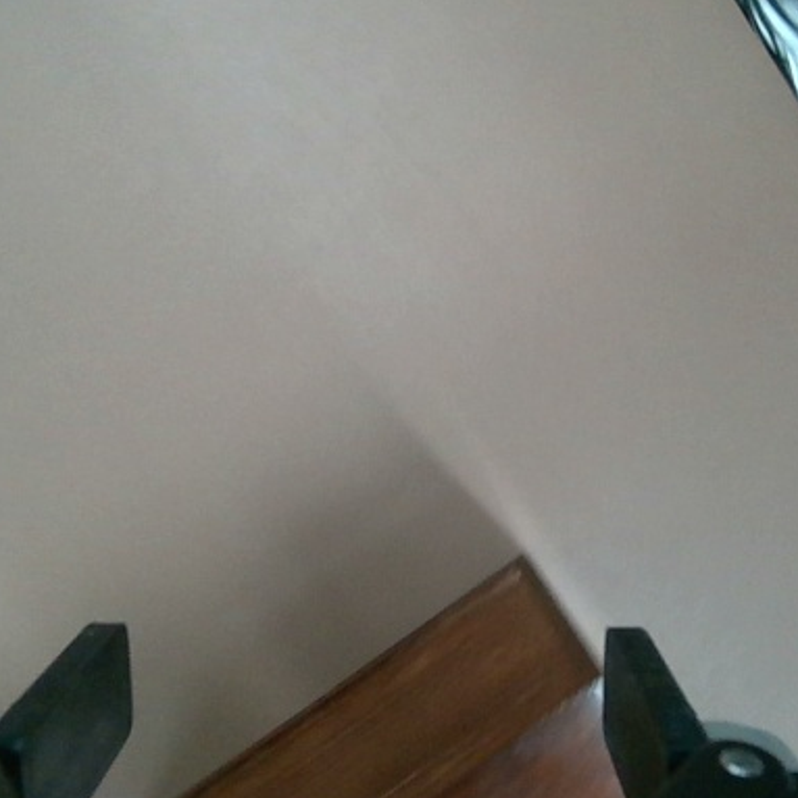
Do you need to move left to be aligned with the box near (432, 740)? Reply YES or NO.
NO
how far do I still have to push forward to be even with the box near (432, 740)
About 247 mm, forward only.
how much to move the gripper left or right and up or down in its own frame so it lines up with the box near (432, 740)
Move 18 mm right and 159 mm down.
